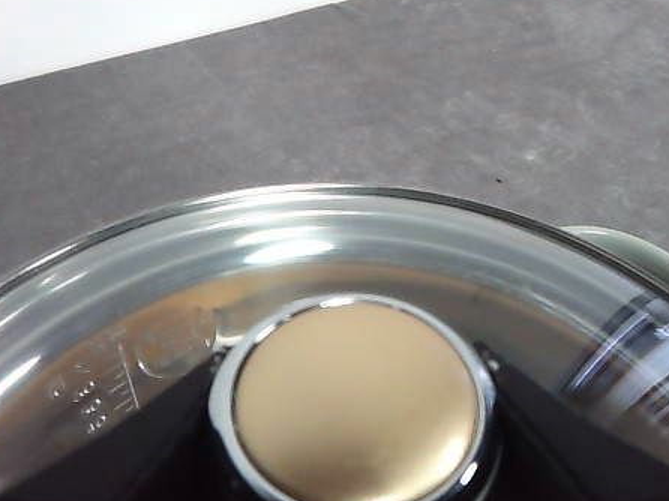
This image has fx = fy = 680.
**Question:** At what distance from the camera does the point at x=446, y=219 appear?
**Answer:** About 7.7 in

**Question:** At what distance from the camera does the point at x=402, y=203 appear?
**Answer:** About 7.9 in

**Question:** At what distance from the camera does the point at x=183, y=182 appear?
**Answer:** About 17.7 in

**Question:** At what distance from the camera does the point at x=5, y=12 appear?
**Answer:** About 20.0 in

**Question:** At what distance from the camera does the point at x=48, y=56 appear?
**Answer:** About 21.4 in

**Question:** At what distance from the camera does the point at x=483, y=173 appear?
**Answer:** About 18.2 in

